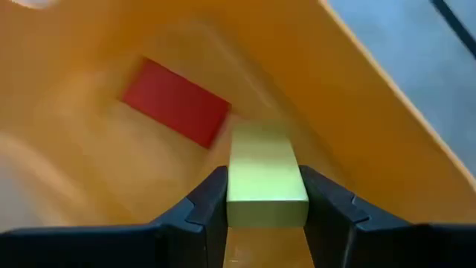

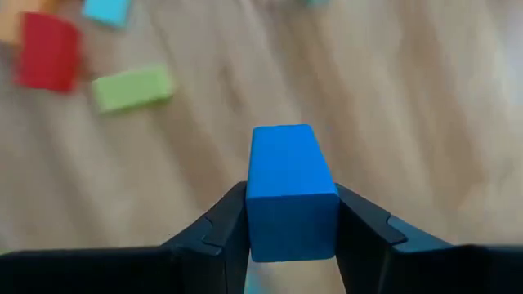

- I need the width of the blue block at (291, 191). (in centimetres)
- 2.8 cm.
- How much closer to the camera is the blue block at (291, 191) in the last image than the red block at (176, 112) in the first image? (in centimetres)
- 6.1 cm.
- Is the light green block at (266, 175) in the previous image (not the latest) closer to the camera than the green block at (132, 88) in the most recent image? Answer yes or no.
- Yes.
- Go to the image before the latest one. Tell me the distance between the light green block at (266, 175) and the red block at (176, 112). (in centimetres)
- 7.6 cm.
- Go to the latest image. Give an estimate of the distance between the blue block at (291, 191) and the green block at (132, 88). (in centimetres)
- 21.1 cm.
